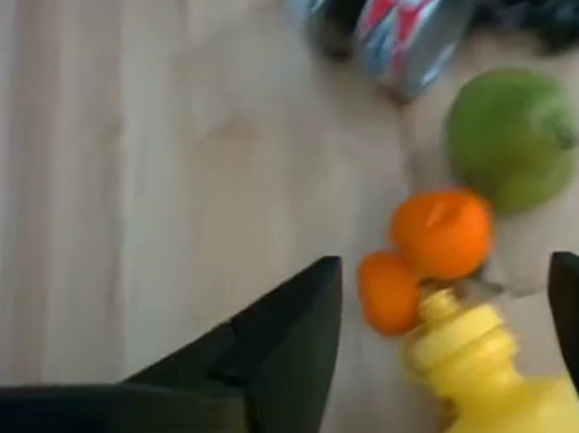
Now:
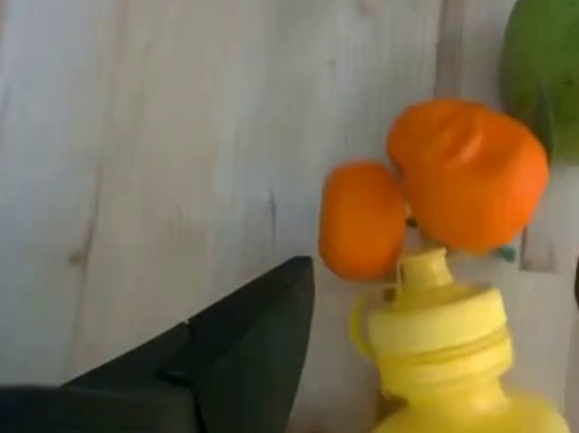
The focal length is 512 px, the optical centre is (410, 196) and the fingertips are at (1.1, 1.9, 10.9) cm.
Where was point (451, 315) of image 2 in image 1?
[462, 323]
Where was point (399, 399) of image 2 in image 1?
[447, 401]
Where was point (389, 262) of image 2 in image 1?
[414, 311]
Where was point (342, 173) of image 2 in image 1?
[366, 262]
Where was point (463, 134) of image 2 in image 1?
[430, 207]
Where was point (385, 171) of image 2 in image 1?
[394, 253]
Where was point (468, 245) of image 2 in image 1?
[456, 276]
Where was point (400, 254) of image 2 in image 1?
[419, 302]
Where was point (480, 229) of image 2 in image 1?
[459, 262]
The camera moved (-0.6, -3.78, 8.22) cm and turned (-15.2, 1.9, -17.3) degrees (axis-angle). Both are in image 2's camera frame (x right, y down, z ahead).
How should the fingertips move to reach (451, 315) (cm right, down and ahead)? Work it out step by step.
Same point in image 1: (462, 323)
Lens distortion: small
Without the rotation = (462, 323) rotated by (15.2, -1.9, 17.3) degrees = (425, 193)
Disparity in y = 193 − 315 = -122 px
Pixels from centre = 193 − 196 = -3 px
Depth = (focal length × move down − pixels from centre × move ahead) / disparity = (512 × (-3.78) − (-3) × 8.22) / (-122) = (-1935.36 − (-24.66)) / (-122) = -1910.7 / (-122) = 15.7 cm
Right of the camera = (x − centre x) × depth / focal length = (451 − 410) × 15.7 / 512 = 1.3 cm
Down from the camera = (y − centre y) × depth / focal length = (315 − 196) × 15.7 / 512 = 3.6 cm
Offset = (right, down, depth) − fingertips = (1.3, 3.6, 15.7) − (1.1, 1.9, 10.9) = (0.2, 1.7, 4.8) cm
If I closed now, would that point be between the fingertips? no
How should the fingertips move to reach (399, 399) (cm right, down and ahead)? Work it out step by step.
Same point in image 1: (447, 401)
Lens distortion: small
Without the rotation = (447, 401) rotated by (15.2, -1.9, 17.3) degrees = (389, 256)
Disparity in y = 256 − 399 = -143 px
Pixels from centre = 256 − 196 = 60 px
Depth = (focal length × move down − pixels from centre × move ahead) / disparity = (512 × (-3.78) − 60 × 8.22) / (-143) = (-1935.36 − 493.2) / (-143) = -2428.56 / (-143) = 17.0 cm
Right of the camera = (x − centre x) × depth / focal length = (399 − 410) × 17.0 / 512 = -0.4 cm
Down from the camera = (y − centre y) × depth / focal length = (399 − 196) × 17.0 / 512 = 6.7 cm
Offset = (right, down, depth) − fingertips = (-0.4, 6.7, 17.0) − (1.1, 1.9, 10.9) = (-1.5, 4.8, 6.1) cm
If I closed now, would that point be between the fingertips? no
